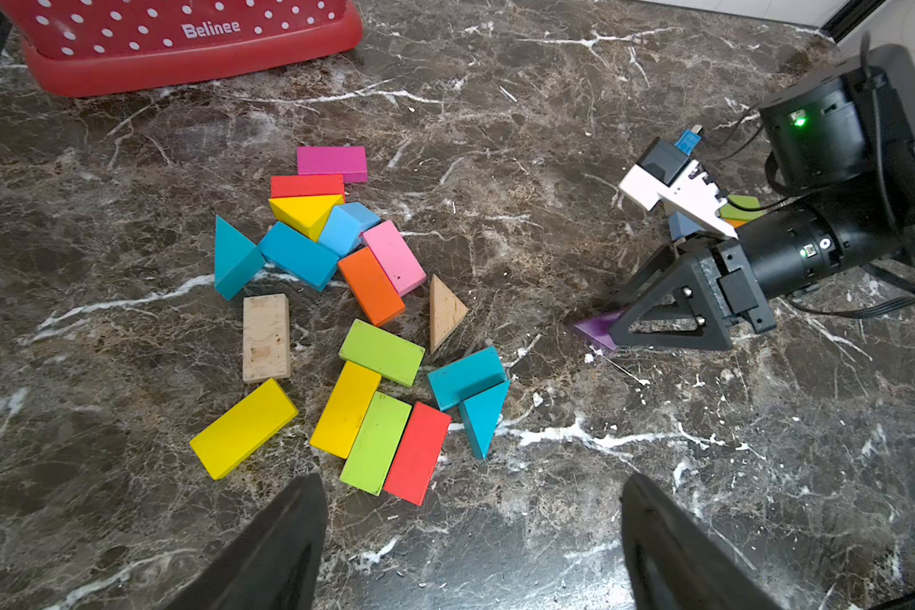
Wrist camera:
[request] How far away from the fingertips is the purple block at x=316, y=160 (centimetres)? Roughly is fine.
[reply] ~32 cm
[request] How far away from the fingertips is the red polka-dot toaster at x=130, y=13 (centimetres)? Roughly is fine.
[reply] ~41 cm
[request] How far away from the fingertips is the green block at x=377, y=442 (centimetres)? Roughly is fine.
[reply] ~20 cm
